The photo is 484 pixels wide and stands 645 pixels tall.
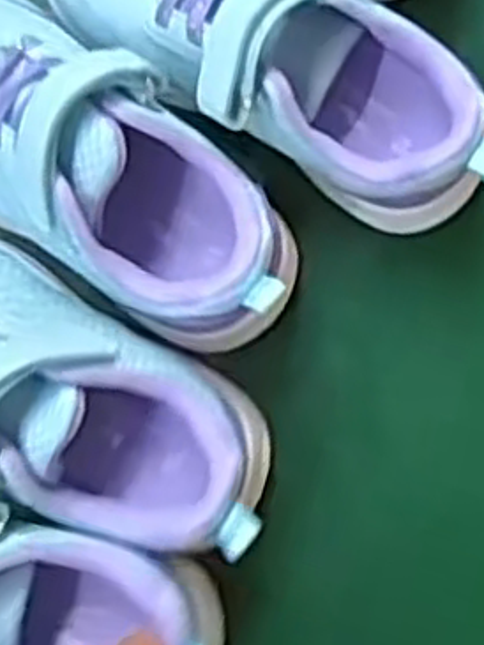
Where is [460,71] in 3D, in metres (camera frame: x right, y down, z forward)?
(0.078, -0.090, 0.394)

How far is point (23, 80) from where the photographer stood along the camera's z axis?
1.297 feet

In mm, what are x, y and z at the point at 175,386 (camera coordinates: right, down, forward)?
(-23, 21, 394)

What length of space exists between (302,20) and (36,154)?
0.102 meters

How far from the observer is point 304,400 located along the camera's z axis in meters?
0.449

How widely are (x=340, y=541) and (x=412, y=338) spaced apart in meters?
0.085

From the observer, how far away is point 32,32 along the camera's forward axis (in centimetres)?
41.0

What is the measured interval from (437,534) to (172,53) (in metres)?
0.215

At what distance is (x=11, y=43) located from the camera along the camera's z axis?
0.406 meters

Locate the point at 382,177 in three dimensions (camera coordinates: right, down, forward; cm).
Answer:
(5.0, -5.1, 39.4)

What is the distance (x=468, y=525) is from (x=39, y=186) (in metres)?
0.216

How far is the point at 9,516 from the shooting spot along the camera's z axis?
383mm

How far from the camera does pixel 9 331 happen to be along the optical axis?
0.390 meters

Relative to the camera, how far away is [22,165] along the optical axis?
0.391 m

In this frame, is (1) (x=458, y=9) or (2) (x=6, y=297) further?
(1) (x=458, y=9)

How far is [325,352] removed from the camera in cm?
44.8

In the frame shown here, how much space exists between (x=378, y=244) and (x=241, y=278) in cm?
8.6

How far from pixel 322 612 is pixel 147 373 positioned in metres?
0.127

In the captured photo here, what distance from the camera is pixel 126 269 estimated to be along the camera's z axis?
397 mm

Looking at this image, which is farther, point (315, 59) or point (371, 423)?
point (371, 423)

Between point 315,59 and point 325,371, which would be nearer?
point 315,59
